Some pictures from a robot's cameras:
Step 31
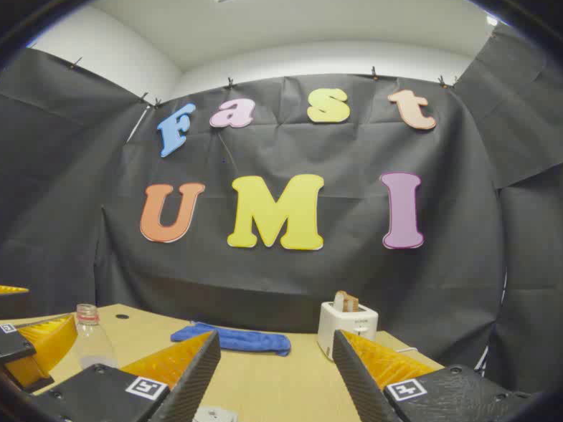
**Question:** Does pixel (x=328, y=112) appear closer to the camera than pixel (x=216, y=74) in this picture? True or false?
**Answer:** true

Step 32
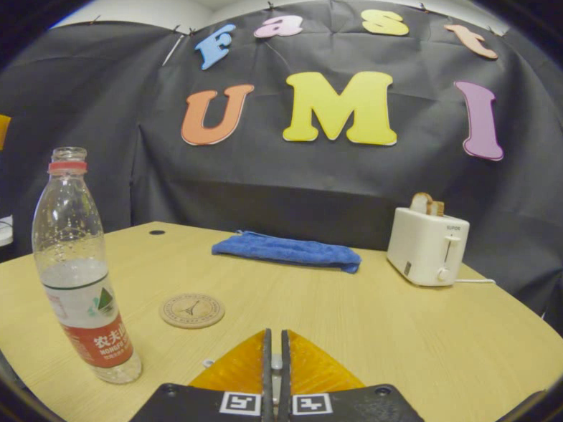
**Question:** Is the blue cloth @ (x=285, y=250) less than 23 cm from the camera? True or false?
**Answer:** false

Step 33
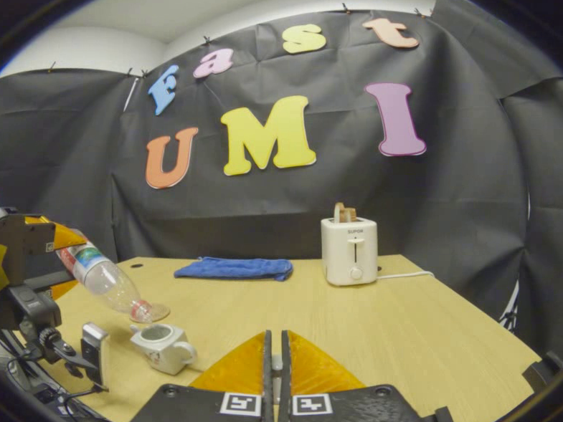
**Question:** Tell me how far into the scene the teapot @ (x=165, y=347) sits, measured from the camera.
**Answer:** 18 cm

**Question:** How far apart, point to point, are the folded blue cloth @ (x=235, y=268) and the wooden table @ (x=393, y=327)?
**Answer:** 47 cm

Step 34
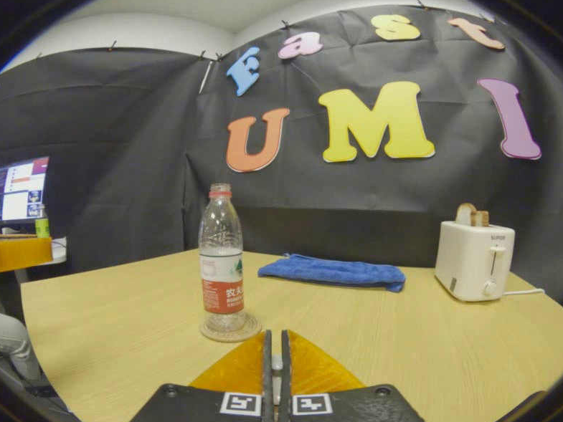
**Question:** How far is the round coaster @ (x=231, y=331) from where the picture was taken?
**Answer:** 26 cm

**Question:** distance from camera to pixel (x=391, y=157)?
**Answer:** 60 cm

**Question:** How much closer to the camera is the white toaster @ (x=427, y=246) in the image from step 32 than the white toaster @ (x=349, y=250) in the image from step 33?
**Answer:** 10 cm

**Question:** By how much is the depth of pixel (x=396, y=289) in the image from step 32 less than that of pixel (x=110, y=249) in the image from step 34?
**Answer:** 49 cm

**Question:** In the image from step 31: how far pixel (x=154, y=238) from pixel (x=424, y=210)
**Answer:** 108 cm

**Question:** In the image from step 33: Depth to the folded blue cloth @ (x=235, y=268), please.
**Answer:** 63 cm

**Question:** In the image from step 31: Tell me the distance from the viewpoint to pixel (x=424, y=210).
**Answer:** 69 cm

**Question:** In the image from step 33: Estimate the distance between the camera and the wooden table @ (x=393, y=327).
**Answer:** 28 cm

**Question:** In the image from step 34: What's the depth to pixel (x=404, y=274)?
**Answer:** 49 cm

